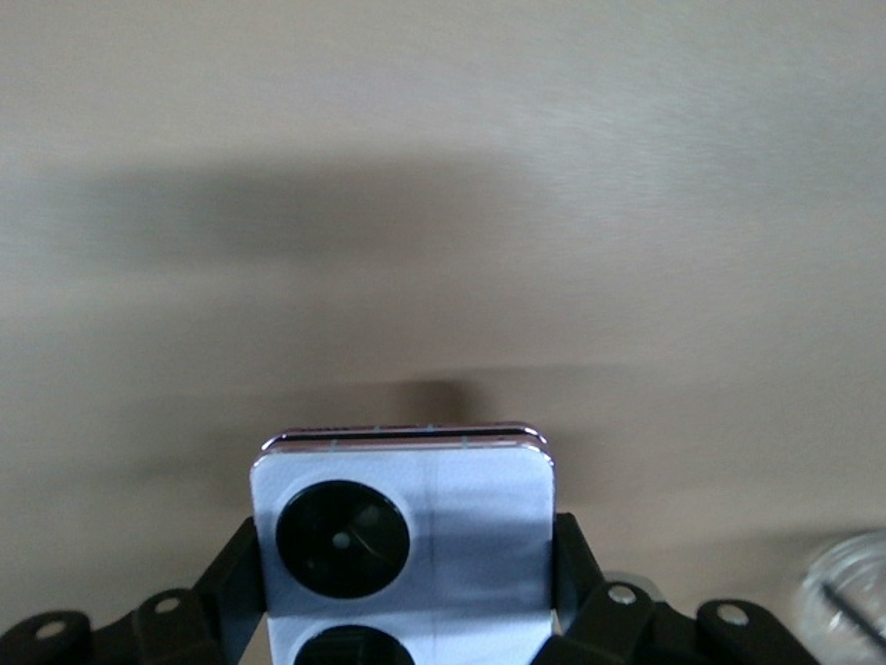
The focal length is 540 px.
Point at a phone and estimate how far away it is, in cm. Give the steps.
Location: (407, 536)
Edges: (261, 551), (552, 542)
Span in the image = √((552 - 261)² + (551 - 542)²) = 291 px
Actual span ≈ 7.3 cm
Distance = focal length × actual span / span in the image = 540 × 7.3 / 291 = 13.5 cm
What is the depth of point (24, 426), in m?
0.186
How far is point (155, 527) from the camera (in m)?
0.197
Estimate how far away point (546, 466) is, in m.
0.129
